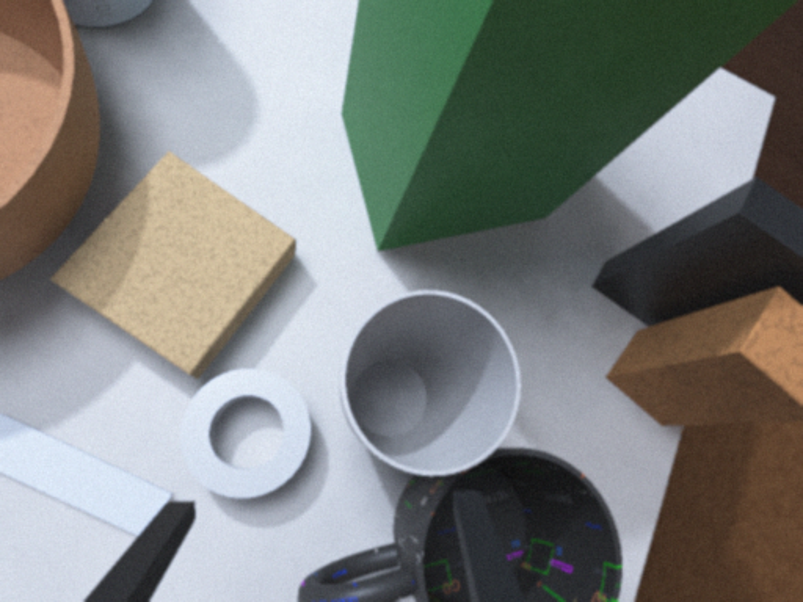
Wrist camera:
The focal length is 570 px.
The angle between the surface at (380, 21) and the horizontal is 90 deg.
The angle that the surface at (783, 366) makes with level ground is 0 deg.
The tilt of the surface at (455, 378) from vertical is 9 deg.
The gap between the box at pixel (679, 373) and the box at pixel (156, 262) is 7 inches.
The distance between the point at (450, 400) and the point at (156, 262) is 6 inches.
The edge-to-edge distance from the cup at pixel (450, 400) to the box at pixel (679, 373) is 3 inches.
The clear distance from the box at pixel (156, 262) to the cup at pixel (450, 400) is 2 inches.
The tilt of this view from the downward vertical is 17 deg.
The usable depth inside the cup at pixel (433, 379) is 4 inches.
